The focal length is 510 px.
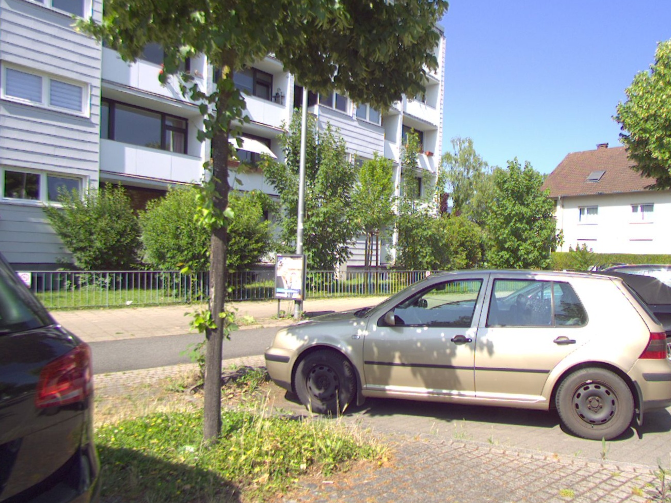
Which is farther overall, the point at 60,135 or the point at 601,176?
the point at 601,176

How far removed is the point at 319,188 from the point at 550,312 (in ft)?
37.5

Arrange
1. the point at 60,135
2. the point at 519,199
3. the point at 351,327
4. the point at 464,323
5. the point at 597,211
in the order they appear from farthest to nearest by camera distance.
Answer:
the point at 597,211
the point at 519,199
the point at 60,135
the point at 351,327
the point at 464,323

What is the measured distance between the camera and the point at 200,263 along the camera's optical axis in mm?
12582

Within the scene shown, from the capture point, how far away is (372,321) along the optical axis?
196 inches

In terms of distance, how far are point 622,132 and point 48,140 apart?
14.9m

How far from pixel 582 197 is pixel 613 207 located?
282 cm

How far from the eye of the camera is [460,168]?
212 ft

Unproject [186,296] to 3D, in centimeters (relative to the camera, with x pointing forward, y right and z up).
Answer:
(1267, -364, -106)

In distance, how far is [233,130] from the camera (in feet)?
12.8

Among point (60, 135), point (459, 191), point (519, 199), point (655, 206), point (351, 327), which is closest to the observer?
point (351, 327)

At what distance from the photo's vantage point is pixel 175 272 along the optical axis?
12.7m

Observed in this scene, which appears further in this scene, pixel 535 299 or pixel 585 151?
pixel 585 151

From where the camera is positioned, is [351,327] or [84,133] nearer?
[351,327]

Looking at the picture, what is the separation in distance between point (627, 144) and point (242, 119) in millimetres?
10475

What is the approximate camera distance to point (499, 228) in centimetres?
2740

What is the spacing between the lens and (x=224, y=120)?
369 cm

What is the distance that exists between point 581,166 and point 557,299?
47.4m

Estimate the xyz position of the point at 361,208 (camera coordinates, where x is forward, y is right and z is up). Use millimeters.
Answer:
(15830, 812, 1290)

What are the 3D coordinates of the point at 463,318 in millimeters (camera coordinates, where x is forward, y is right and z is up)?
(4775, 1205, -610)

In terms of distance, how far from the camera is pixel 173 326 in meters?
9.37

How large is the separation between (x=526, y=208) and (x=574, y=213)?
67.9 feet

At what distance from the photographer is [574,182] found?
44817mm
